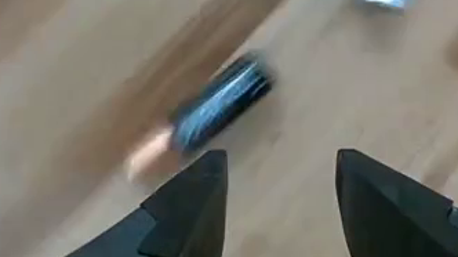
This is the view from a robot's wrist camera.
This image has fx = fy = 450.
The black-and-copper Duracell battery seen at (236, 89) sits 13.3 centimetres from the camera.
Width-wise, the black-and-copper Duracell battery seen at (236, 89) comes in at 1.3 centimetres.
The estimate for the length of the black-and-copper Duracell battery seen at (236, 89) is 5.3 centimetres.
